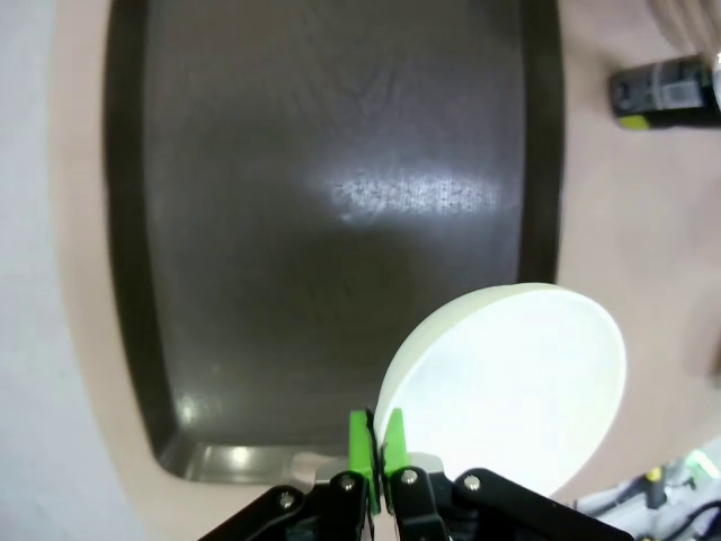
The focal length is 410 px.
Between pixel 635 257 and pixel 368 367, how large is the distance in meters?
0.226

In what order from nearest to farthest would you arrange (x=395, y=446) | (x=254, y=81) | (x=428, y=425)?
(x=395, y=446)
(x=428, y=425)
(x=254, y=81)

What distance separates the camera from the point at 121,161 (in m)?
0.209

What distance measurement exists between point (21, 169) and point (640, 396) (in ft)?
1.712

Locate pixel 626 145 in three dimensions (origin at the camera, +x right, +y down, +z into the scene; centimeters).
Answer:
(20.7, -10.0, 24.7)

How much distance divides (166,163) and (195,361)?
0.418ft

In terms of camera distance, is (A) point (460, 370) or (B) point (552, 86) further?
(B) point (552, 86)

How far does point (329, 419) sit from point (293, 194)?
15.5 centimetres

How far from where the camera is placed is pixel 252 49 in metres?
0.208

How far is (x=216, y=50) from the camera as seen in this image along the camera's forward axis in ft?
0.673

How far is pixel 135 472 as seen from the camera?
0.887 feet

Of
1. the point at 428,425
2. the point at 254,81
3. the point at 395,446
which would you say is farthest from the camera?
the point at 254,81

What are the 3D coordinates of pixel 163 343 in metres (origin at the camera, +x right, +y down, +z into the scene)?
(-0.123, 0.042, 0.247)

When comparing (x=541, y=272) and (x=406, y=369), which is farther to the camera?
(x=541, y=272)

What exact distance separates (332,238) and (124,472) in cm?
25.1

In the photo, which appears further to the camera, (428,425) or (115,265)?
(115,265)

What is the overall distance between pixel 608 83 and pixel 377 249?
0.214 metres

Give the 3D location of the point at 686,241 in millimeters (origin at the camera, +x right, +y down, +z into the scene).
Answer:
(293, -33, 271)

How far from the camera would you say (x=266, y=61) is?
8.33 inches

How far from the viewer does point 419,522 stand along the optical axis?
0.250 feet

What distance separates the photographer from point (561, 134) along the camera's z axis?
9.42 inches

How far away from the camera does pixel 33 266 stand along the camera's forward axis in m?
0.214

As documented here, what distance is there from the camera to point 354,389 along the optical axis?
0.272m
